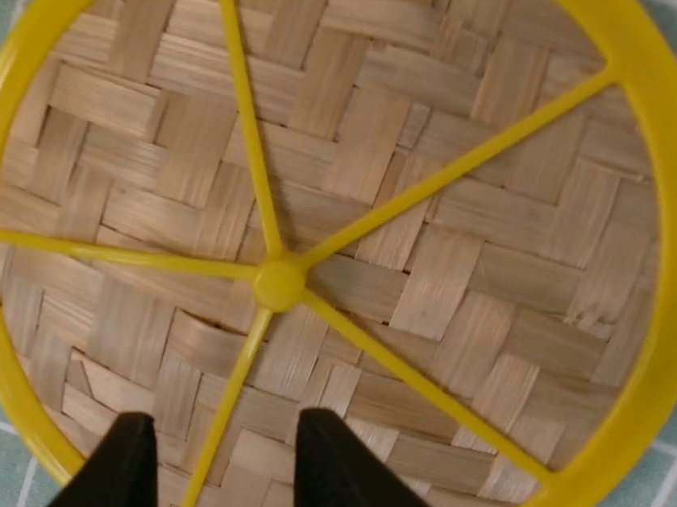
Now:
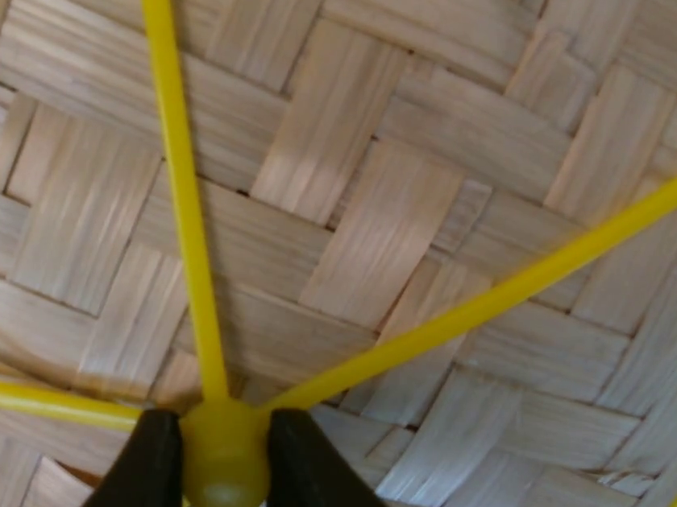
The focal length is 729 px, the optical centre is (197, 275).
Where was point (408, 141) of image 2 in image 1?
[374, 85]
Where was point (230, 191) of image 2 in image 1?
[276, 125]
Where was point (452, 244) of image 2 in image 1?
[409, 143]
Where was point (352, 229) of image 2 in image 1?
[348, 141]
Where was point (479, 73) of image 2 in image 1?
[409, 42]
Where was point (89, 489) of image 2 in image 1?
[203, 328]
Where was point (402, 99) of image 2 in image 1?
[368, 62]
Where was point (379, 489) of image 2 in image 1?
[391, 322]
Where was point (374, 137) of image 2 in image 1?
[354, 85]
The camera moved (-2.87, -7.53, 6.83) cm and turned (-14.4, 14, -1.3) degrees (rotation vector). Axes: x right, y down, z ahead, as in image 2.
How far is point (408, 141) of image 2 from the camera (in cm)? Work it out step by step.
Match in image 1: (374, 85)
Lens distortion: small
With the camera's turn undone = (374, 85) rotated by (14.4, -14, 1.3) degrees = (207, -118)
Parallax in y = -118 − 141 = -259 px
Pixels from centre = -118 − 275 = -393 px
Depth = (focal length × move down − pixels from centre × move ahead) ÷ parallax = (729 × (-7.53) − (-393) × 6.83) ÷ (-259) = (-5489.37 − (-2684.19)) ÷ (-259) = -2805.18 ÷ (-259) = 10.8 cm
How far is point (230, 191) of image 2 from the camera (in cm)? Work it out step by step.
Match in image 1: (276, 125)
Lens distortion: small
With the camera's turn undone = (276, 125) rotated by (14.4, -14, 1.3) degrees = (101, -83)
Parallax in y = -83 − 191 = -274 px
Pixels from centre = -83 − 275 = -358 px
Depth = (focal length × move down − pixels from centre × move ahead) ÷ parallax = (729 × (-7.53) − (-358) × 6.83) ÷ (-274) = (-5489.37 − (-2445.14)) ÷ (-274) = -3044.23 ÷ (-274) = 11.1 cm
